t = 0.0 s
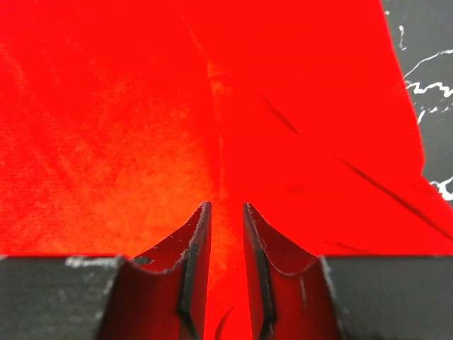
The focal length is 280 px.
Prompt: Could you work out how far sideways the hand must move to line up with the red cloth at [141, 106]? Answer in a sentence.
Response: Compared with the fingertips, the red cloth at [141, 106] sits off to the side by 5.2 centimeters to the left.

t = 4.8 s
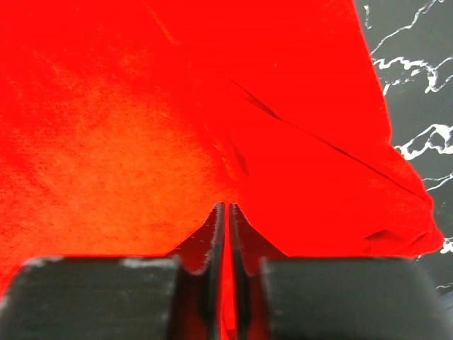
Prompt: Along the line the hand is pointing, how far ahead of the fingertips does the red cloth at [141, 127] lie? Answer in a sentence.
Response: The red cloth at [141, 127] lies ahead of the gripper tips, along the gripper axis, by 5.0 centimeters.

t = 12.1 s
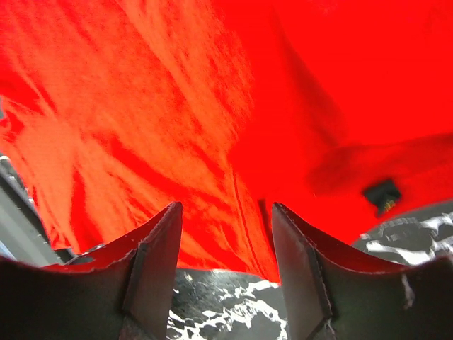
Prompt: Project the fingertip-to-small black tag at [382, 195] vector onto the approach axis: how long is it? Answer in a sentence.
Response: In the gripper's forward direction, the gap from the tips to the small black tag at [382, 195] measures 0.5 centimeters.

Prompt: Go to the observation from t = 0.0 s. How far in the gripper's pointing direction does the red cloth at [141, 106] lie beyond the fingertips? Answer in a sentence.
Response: For the fingertips to be even with the red cloth at [141, 106], the arm must advance 6.1 centimeters.

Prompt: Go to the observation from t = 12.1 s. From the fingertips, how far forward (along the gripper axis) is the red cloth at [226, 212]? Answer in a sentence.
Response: The along-axis distance from the fingertips to the red cloth at [226, 212] works out to 2.8 centimeters.

